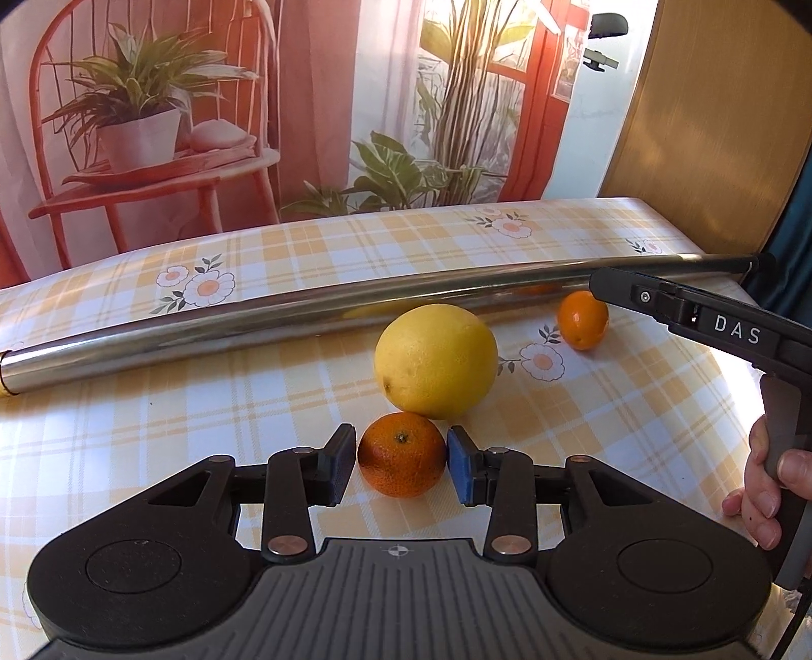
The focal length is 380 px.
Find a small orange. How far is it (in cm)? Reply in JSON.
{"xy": [583, 319], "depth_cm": 21.9}
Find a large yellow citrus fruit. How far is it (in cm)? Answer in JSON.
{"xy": [436, 360], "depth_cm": 15.9}
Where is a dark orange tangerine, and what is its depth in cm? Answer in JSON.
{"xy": [401, 454], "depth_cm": 14.5}
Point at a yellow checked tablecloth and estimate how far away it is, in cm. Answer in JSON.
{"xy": [151, 406], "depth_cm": 17.3}
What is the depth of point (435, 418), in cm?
17.0
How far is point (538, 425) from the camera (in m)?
0.194
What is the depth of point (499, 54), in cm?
46.0
